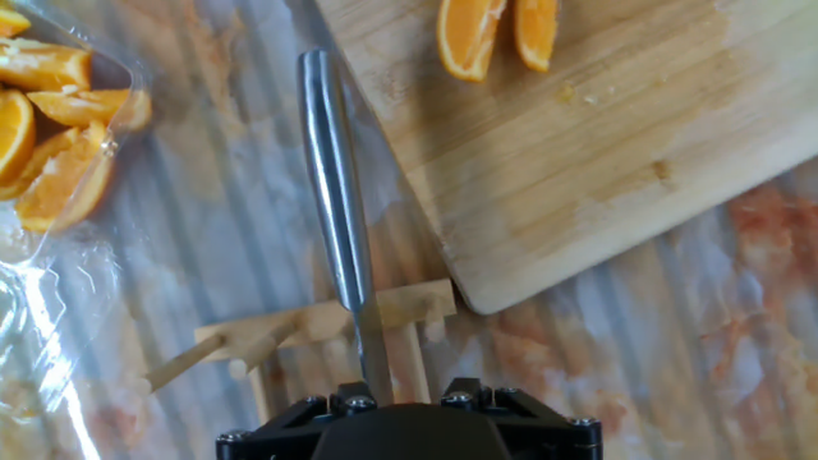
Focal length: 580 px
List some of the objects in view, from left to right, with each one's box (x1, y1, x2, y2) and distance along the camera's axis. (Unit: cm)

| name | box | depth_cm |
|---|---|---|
| orange slice | [0, 38, 92, 91] | 32.1 |
| orange slice | [0, 89, 36, 187] | 32.4 |
| orange slice | [0, 128, 81, 199] | 33.6 |
| clear plastic container | [0, 1, 150, 459] | 36.4 |
| orange slice | [15, 121, 114, 233] | 33.5 |
| orange slice | [27, 89, 129, 126] | 32.7 |
| wooden rack | [138, 280, 456, 423] | 35.0 |
| wooden cutting board | [317, 0, 818, 313] | 33.3 |
| orange slice | [437, 0, 506, 82] | 31.0 |

